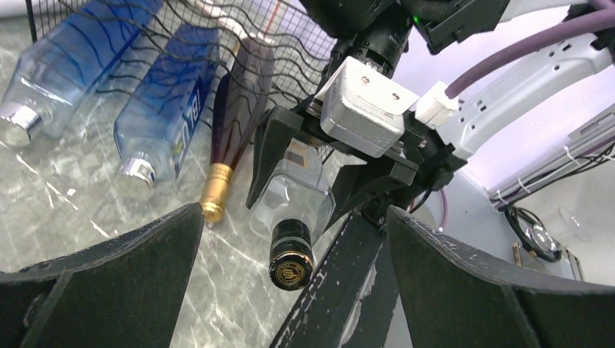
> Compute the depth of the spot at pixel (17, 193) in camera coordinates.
About 0.294 m.
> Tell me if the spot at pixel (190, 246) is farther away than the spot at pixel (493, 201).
Nope.
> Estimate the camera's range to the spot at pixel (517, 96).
About 0.402 m.
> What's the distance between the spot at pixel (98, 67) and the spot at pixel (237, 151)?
About 0.178 m.
